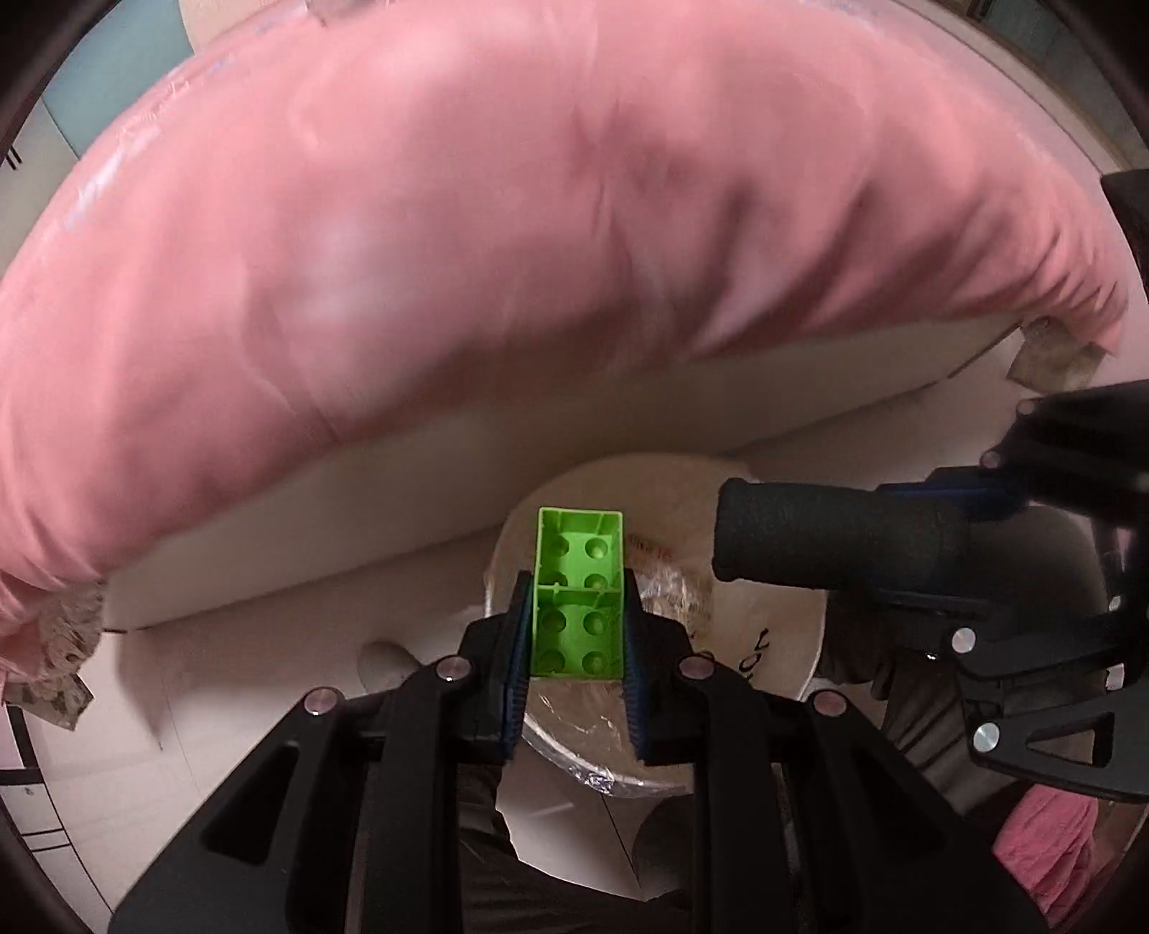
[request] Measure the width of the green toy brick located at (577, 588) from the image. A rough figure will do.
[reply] About 1 inch
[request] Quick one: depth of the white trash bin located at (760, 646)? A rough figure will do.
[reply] About 14 inches
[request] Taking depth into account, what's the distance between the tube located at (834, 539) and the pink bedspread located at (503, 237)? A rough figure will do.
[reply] About 5 inches
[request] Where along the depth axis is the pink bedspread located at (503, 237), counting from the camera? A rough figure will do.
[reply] About 3 inches
